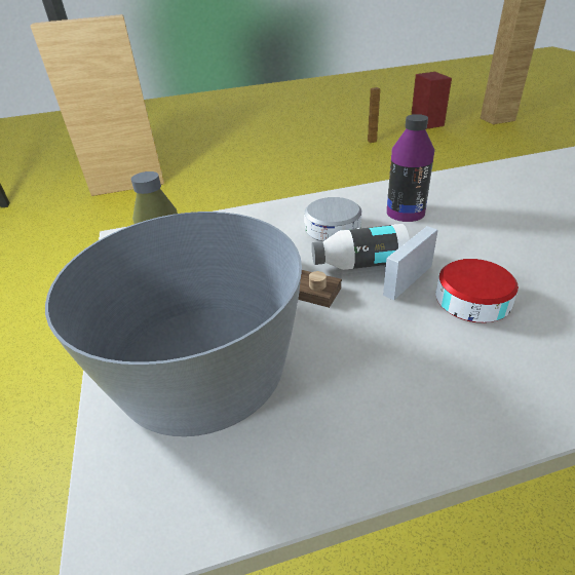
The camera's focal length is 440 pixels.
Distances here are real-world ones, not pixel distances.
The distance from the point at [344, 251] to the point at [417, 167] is 181 mm.
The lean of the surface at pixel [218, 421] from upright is 13°.
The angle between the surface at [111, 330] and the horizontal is 78°.
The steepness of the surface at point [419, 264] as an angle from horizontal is 90°.
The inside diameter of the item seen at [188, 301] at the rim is 218 mm.
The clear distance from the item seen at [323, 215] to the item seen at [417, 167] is 53 mm.
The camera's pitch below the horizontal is 38°.
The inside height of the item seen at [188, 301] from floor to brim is 119 mm.
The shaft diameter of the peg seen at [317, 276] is 21 mm.
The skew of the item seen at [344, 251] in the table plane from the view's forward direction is 86°.
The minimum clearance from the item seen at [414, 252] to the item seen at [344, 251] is 5 mm.
